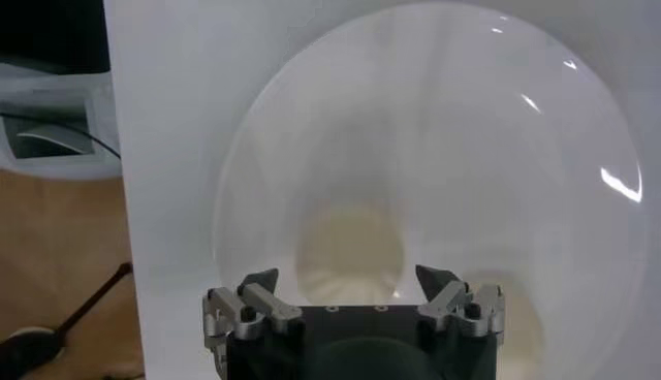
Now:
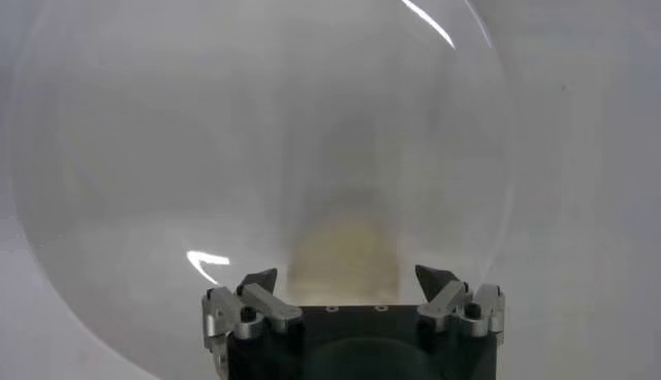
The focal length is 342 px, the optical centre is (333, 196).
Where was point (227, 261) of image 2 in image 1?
hidden
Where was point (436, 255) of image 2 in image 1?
[569, 304]
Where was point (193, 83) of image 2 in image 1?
[347, 167]
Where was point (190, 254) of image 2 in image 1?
hidden
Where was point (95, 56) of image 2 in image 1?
[273, 156]
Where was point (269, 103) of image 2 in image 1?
[410, 179]
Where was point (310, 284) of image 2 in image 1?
hidden
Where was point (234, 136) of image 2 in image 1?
[382, 210]
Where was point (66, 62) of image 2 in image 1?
[253, 164]
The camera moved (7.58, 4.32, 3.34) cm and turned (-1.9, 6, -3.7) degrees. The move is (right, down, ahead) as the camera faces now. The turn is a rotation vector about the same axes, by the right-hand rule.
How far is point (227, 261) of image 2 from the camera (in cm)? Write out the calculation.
Same point in image 1: hidden, so can't triangulate
Depth ≈ 23.7 cm
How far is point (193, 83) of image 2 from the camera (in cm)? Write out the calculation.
Same point in image 1: (347, 167)
Lens distortion: small
Without the rotation = (347, 167) rotated by (1.9, -6, 3.7) degrees = (313, 155)
Parallax in x = 313 − 193 = 120 px
Pixels from centre = 313 − 333 = -20 px
Depth = (focal length × move right − pixels from centre × move ahead) / parallax = (342 × 7.58 − (-20) × 3.34) / 120 = (2592.36 − (-66.8)) / 120 = 2659.16 / 120 = 22.2 cm
